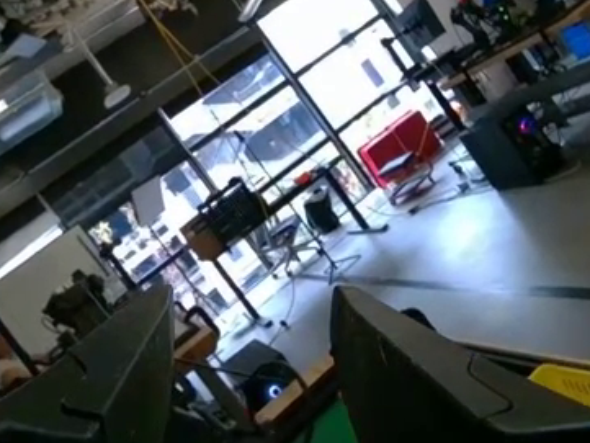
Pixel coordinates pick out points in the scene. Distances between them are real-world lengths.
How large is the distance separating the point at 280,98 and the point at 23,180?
2.322 metres

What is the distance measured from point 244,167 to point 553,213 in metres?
2.407

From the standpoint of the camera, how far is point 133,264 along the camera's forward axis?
428.9cm

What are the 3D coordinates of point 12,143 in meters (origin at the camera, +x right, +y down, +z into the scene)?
(-2.346, -0.656, 4.139)

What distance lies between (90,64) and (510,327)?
12.246 ft

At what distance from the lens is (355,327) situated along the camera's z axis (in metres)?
0.094

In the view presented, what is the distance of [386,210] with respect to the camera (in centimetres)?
512.5

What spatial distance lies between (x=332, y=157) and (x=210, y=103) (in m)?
1.183

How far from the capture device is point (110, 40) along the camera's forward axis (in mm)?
4439

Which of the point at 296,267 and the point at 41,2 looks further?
the point at 296,267

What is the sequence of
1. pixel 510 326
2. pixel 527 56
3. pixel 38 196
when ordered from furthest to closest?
pixel 38 196, pixel 527 56, pixel 510 326

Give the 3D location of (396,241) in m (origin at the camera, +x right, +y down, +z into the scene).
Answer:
(0.792, 0.158, 4.460)

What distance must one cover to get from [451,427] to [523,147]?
3.912 m

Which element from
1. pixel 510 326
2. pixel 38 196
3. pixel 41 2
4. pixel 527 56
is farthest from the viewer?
pixel 38 196

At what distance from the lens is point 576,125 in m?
3.897

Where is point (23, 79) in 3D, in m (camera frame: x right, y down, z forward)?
(-1.797, -0.948, 3.314)

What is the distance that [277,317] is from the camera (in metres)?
4.185

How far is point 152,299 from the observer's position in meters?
0.094

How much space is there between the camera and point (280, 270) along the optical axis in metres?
4.693

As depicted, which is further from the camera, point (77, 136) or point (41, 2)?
point (77, 136)

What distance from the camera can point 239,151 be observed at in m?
4.662

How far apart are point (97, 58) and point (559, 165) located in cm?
361.4
